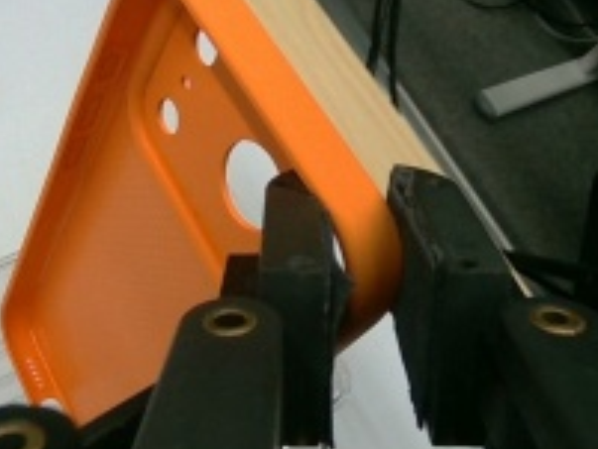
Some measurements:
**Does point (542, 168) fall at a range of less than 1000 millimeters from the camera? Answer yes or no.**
No

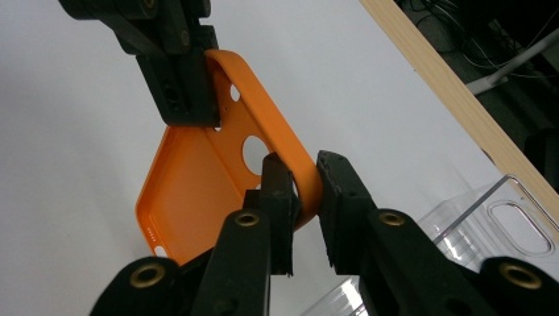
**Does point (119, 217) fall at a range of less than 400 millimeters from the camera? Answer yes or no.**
Yes

